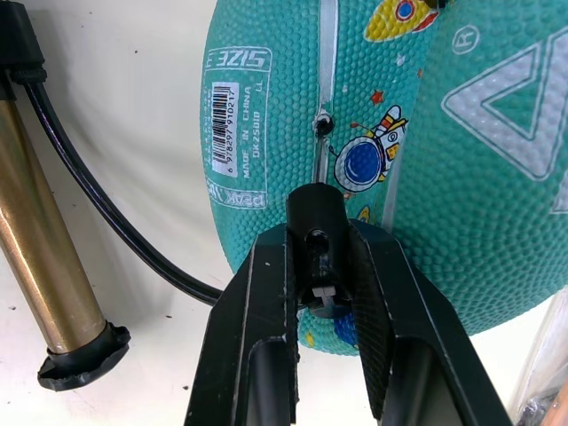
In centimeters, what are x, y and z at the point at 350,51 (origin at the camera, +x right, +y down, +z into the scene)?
(1.9, -4.5, 9.9)

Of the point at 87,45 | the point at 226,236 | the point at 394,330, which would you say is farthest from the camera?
the point at 87,45

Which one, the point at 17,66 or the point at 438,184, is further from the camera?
the point at 17,66

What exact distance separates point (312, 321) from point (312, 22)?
9.1cm

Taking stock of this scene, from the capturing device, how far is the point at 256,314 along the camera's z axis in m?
0.064

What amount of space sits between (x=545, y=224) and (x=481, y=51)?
3.9 cm

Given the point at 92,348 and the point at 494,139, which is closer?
the point at 494,139

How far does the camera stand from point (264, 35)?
0.102 metres

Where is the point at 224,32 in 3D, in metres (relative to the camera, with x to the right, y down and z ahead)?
(-0.019, -0.056, 0.110)

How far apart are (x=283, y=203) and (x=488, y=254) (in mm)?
59

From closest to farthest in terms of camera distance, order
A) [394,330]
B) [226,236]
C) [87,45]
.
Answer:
[394,330] < [226,236] < [87,45]

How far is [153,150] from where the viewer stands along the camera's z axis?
185mm

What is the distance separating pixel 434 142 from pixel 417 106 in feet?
0.037

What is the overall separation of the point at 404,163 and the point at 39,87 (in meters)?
0.158

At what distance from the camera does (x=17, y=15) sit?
0.468 feet

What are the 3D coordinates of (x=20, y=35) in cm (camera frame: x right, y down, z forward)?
(-10.9, -7.2, 14.3)

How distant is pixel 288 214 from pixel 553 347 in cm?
41.2

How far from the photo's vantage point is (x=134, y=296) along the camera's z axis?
0.205 metres

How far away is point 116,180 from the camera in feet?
0.599

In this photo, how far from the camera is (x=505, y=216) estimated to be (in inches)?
2.90

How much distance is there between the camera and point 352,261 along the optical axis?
0.283ft

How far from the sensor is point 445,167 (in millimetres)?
77

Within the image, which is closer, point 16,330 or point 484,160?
point 484,160
